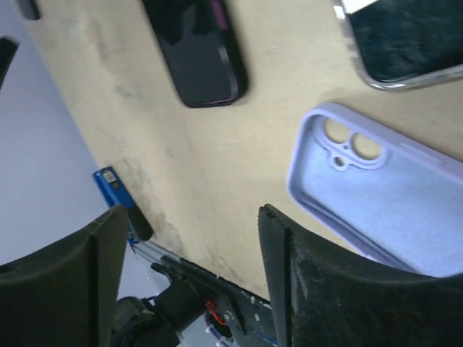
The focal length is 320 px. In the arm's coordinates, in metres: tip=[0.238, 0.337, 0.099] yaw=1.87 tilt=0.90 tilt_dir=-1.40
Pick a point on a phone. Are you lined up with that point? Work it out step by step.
Phone: pixel (189, 22)
Spot straight below the gripper: (300, 143)
Error right in the picture ≈ -0.094 m
Error up in the picture ≈ 0.044 m
Picture right, in the arm's axes = (cos(yaw), sin(yaw)) = (cos(1.87), sin(1.87)) = (-0.295, 0.956)
Picture up, in the arm's axes = (-sin(yaw), cos(yaw)) = (-0.956, -0.295)
Move = error right · picture right + error up · picture up = -0.094 · (-0.295, 0.956) + 0.044 · (-0.956, -0.295) = (-0.014, -0.103) m
Target = tip + move = (0.238, 0.337) + (-0.014, -0.103) = (0.224, 0.234) m
Distance to move = √((-0.014)² + (-0.103)²) = 0.104 m
Lined up (within 0.02 m)? 0.104 ≥ 0.02, so no
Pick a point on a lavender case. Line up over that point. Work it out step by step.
Lavender case: pixel (406, 202)
Spot straight below the gripper: (300, 143)
Error right in the picture ≈ 0.063 m
Error up in the picture ≈ -0.004 m
Picture right, in the arm's axes = (cos(yaw), sin(yaw)) = (cos(1.87), sin(1.87)) = (-0.295, 0.956)
Picture up, in the arm's axes = (-sin(yaw), cos(yaw)) = (-0.956, -0.295)
Move = error right · picture right + error up · picture up = 0.063 · (-0.295, 0.956) + (-0.004) · (-0.956, -0.295) = (-0.015, 0.061) m
Target = tip + move = (0.238, 0.337) + (-0.015, 0.061) = (0.223, 0.398) m
Distance to move = √((-0.015)² + 0.061²) = 0.063 m
Lined up before the move (within 0.02 m)? 0.063 ≥ 0.02, so no
